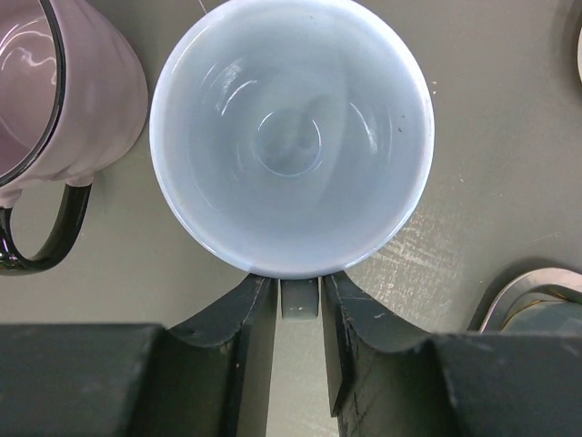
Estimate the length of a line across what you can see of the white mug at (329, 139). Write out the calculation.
Physical size ≈ 8.7 cm
Endpoints: (151, 139), (433, 139)
Size in the image = 433 - 151 = 282 px
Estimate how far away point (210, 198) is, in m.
0.123
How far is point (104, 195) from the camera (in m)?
0.200
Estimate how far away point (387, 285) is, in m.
0.220
